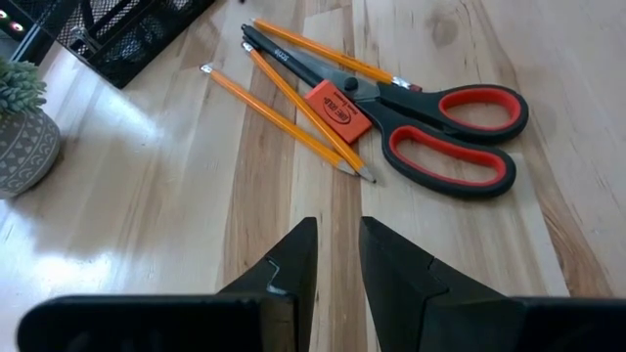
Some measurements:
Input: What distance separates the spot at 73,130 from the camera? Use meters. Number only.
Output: 0.313
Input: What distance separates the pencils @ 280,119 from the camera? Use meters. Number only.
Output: 0.228
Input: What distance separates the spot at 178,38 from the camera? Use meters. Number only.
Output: 0.337
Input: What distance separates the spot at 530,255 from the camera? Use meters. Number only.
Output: 0.147
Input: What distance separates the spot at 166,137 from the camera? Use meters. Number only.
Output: 0.265
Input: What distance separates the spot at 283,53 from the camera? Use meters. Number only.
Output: 0.260
